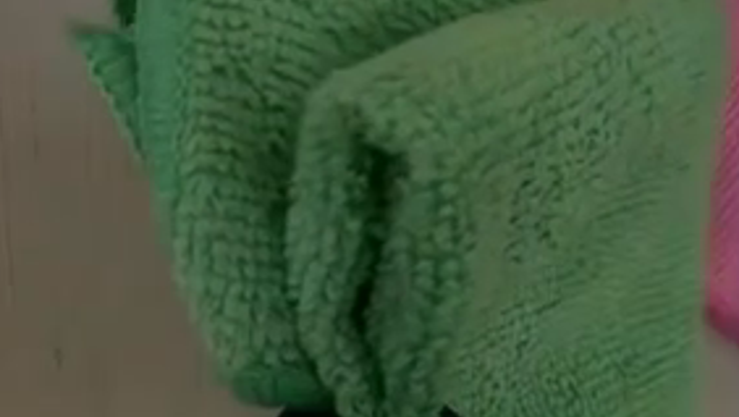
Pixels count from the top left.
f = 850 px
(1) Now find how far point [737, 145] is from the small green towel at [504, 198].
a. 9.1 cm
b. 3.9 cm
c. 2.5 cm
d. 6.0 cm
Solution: a. 9.1 cm
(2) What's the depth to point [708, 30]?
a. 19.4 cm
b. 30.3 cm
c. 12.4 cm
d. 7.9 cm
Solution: c. 12.4 cm
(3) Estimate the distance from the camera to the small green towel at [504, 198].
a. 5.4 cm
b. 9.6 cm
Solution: b. 9.6 cm
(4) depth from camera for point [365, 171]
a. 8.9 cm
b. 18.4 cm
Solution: a. 8.9 cm
